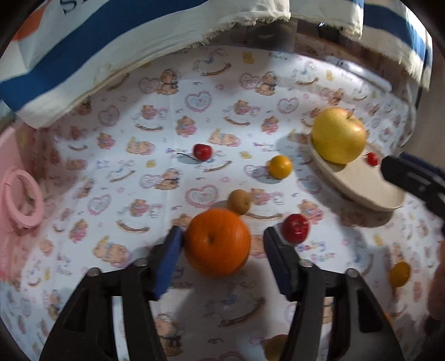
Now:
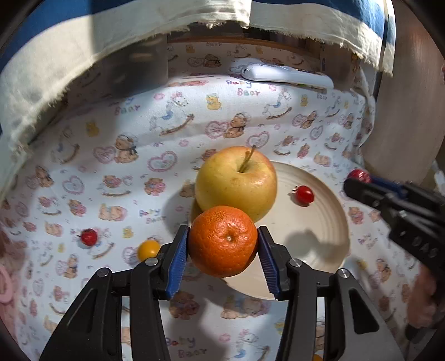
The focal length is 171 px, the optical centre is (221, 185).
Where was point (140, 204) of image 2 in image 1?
[254, 138]
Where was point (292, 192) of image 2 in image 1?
[364, 156]
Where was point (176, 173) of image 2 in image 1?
[290, 119]
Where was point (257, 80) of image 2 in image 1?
[350, 71]
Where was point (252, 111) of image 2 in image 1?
[347, 90]
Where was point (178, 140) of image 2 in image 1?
[303, 92]
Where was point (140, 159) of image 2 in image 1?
[274, 96]
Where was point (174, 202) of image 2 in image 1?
[284, 142]
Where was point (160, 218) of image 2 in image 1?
[275, 150]
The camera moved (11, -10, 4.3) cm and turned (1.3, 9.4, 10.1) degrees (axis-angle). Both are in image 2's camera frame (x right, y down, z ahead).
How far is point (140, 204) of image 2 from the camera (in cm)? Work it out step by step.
Same point in image 1: (254, 138)
Lens distortion: too large to triangulate
Depth by eye ≈ 22.2 cm
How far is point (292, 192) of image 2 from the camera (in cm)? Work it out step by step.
Same point in image 1: (364, 156)
Lens distortion: too large to triangulate
Depth by eye ≈ 23.4 cm
